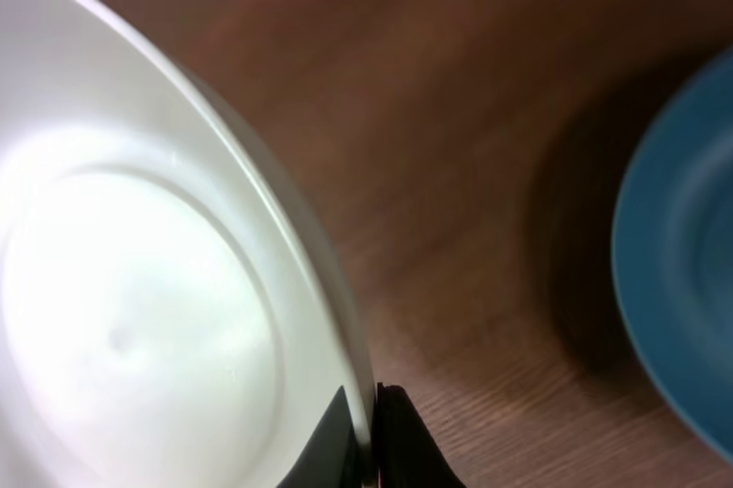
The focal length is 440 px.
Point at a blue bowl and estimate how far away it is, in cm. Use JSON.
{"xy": [716, 212], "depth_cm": 22.4}
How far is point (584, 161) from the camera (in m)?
0.253
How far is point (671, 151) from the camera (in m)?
0.214
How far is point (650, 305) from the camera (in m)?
0.210
